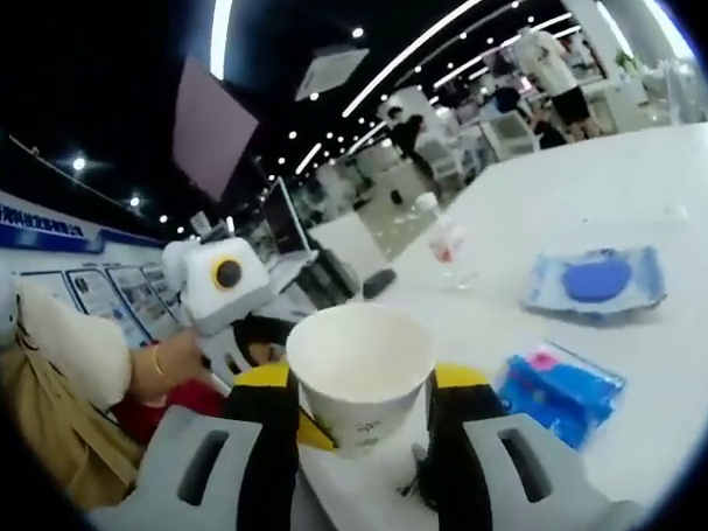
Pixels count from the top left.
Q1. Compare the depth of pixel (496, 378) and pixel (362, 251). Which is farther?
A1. Pixel (362, 251)

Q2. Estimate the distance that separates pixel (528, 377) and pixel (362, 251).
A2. About 200 cm

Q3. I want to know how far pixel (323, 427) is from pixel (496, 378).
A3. About 22 cm

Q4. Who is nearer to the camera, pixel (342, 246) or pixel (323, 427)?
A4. Pixel (323, 427)

